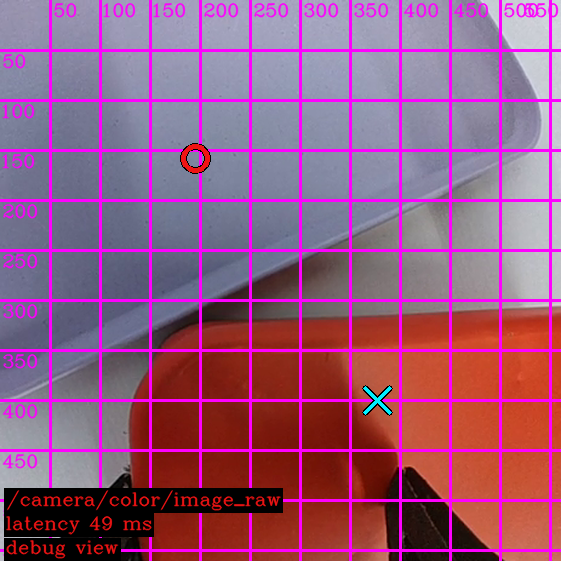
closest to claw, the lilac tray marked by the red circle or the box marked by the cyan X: The box
